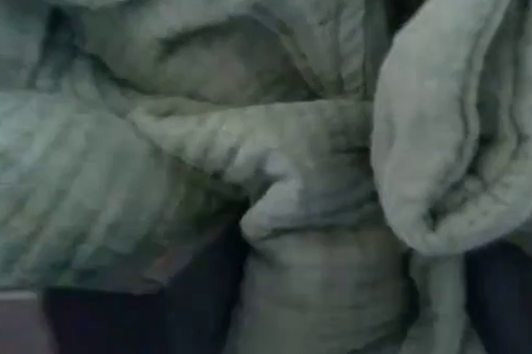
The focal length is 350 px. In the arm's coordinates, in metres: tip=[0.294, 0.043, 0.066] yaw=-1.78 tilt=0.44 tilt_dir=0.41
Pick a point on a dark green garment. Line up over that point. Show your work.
Dark green garment: pixel (323, 214)
Where the gripper would land: (345, 220)
Gap right in the image ≈ 0.000 m
Gap up in the image ≈ 0.006 m
Image right, in the arm's axes = (cos(yaw), sin(yaw)) = (cos(-1.78), sin(-1.78)) = (-0.208, -0.978)
Image up, in the arm's axes = (-sin(yaw), cos(yaw)) = (0.978, -0.208)
Move = gap right × image right + gap up × image up = 0.000 × (-0.208, -0.978) + 0.006 × (0.978, -0.208) = (0.006, -0.001) m
New position = tip + move = (0.294, 0.043) + (0.006, -0.001) = (0.300, 0.042) m
Distance to move = √(0.006² + (-0.001)²) = 0.006 m
Lined up already (within 0.02 m)? 0.006 < 0.02, so yes
